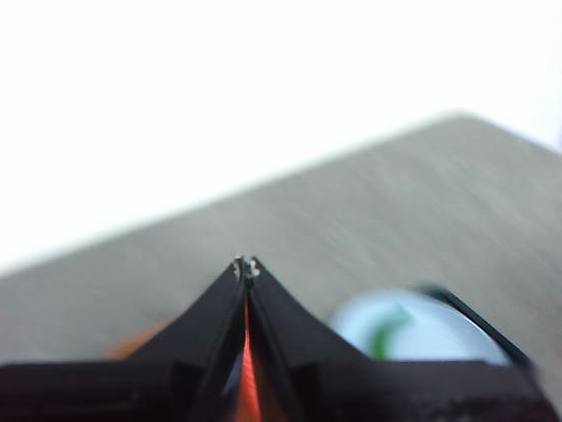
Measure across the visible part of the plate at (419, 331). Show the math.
Actual size ≈ 19.1 cm
Edges: (331, 322), (480, 328)
Size in pixels = √((480 - 331)² + (328 - 322)²) = 149 px
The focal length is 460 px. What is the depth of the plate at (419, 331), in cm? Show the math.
Depth = focal length · actual size / size in pixels = 460 · 19.1 / 149 = 59.0 cm
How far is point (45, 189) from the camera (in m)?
0.690
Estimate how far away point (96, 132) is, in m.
0.694
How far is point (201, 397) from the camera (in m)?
0.073
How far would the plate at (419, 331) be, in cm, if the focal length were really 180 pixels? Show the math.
Depth = focal length · actual size / size in pixels = 180 · 19.1 / 149 = 23.1 cm
